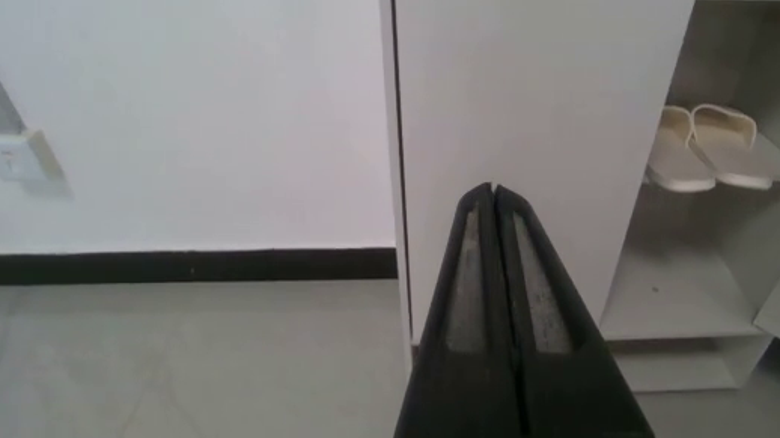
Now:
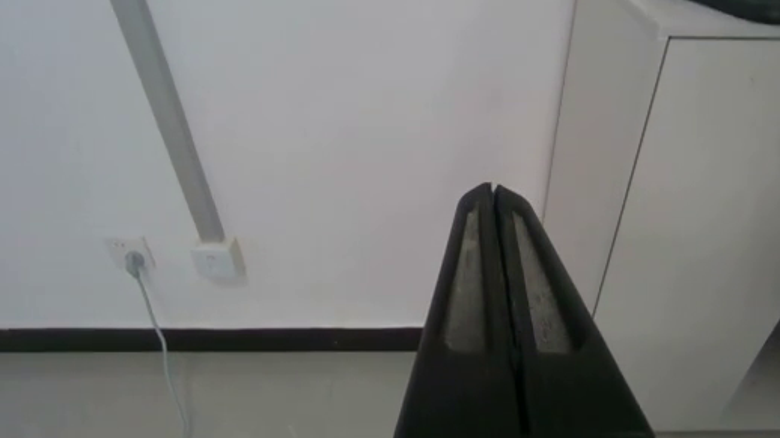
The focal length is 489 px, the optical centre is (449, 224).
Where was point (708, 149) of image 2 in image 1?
out of view
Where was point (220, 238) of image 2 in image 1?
[18, 129]
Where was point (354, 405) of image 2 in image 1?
[198, 340]
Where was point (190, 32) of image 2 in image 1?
out of view
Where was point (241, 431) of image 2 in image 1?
[56, 369]
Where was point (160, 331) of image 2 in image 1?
out of view
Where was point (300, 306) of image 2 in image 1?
[137, 224]
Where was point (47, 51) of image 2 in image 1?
out of view
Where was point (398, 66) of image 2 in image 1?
out of view
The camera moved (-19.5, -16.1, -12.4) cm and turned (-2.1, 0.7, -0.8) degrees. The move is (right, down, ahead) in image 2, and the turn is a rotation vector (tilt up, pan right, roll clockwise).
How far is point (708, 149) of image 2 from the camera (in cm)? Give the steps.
In image 1: out of view, so can't triangulate
Estimated depth ≈ 38.4 cm
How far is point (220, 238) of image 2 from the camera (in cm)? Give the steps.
In image 1: (18, 129)
Lens distortion: small
Corrected for the turn = (18, 129) rotated by (2.1, -0.7, 0.8) degrees = (5, 103)
Parallax in x = 5 - 220 = -215 px
Pixels from centre = 5 - 449 = -444 px
Depth = (focal length * move right - pixels from centre * move ahead) / parallax = (489 * (-19.5) - (-444) * (-12.4)) / (-215) = (-9535.5 - 5505.6) / (-215) = -15041.1 / (-215) = 70.0 cm
